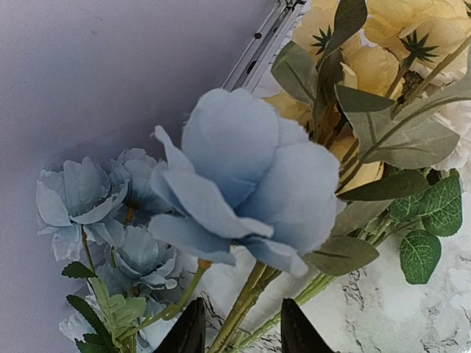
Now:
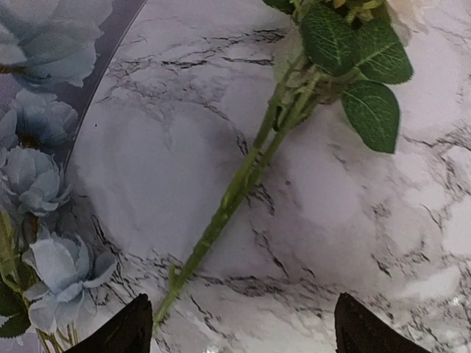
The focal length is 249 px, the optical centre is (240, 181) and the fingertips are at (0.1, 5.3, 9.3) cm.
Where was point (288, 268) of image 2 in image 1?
[365, 346]
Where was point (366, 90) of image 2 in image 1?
[421, 239]
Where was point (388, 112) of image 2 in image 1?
[431, 257]
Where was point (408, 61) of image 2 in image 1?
[461, 215]
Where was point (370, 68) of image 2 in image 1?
[429, 220]
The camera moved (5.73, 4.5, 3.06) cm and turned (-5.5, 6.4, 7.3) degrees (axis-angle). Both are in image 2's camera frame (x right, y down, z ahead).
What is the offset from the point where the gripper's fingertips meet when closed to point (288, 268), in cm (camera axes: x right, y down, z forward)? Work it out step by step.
Same point in image 1: (365, 346)
Lens distortion: too large to triangulate
Depth by eye: about 11.5 cm
Right of the camera: about 2.4 cm
Down from the camera: about 4.2 cm
From the fingertips = (right, down, depth) - fingertips = (2.4, 4.2, 11.5) - (0.1, 5.3, 9.3) = (2.3, -1.1, 2.2) cm
If I closed now, would that point be between the fingertips? no
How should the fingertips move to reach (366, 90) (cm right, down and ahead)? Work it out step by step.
Same point in image 1: (421, 239)
Lens distortion: too large to triangulate
Depth by eye: about 10.0 cm
Right of the camera: about 5.9 cm
Down from the camera: about -4.2 cm
From the fingertips = (right, down, depth) - fingertips = (5.9, -4.2, 10.0) - (0.1, 5.3, 9.3) = (5.8, -9.5, 0.7) cm
If I closed now, would that point be between the fingertips? no
